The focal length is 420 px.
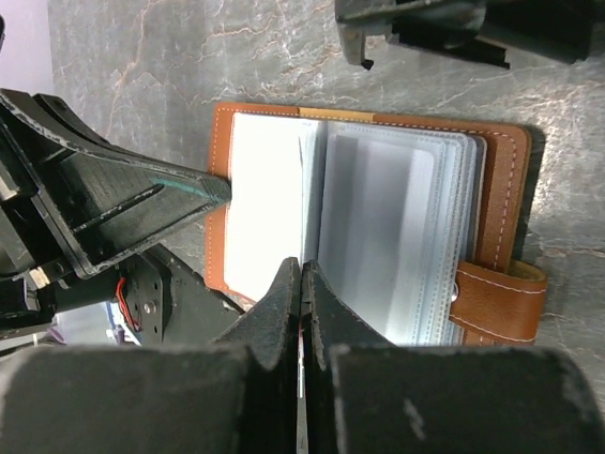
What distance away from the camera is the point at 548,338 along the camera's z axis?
0.13m

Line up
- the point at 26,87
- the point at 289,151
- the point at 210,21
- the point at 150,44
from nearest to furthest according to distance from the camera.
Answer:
the point at 289,151, the point at 210,21, the point at 150,44, the point at 26,87

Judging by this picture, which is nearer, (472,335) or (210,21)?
(472,335)

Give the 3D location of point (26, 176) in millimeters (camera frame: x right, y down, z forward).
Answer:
(-134, -25, 203)

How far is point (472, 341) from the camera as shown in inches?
5.38

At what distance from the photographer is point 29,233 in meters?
0.20

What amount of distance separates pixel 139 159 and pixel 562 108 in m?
0.19

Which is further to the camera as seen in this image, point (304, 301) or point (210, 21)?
point (210, 21)

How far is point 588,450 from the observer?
1.15 inches

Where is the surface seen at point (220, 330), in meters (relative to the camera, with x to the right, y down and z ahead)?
(-0.055, 0.069, 0.282)

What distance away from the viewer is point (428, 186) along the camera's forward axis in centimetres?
13.2

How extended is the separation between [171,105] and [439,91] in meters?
0.20

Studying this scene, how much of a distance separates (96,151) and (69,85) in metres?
0.32

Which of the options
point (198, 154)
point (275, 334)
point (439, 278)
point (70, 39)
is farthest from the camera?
point (70, 39)

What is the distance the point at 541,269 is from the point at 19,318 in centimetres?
34.2

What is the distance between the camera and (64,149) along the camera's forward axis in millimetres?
210

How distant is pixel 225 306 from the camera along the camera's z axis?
27.5 centimetres

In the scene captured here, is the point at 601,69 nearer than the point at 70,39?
Yes

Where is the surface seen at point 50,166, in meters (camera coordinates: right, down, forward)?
(-0.129, -0.031, 0.214)

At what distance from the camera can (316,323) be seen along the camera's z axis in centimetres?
8.9

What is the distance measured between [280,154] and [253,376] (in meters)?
0.15

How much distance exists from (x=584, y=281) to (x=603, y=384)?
0.03 metres

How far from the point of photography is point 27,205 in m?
0.21
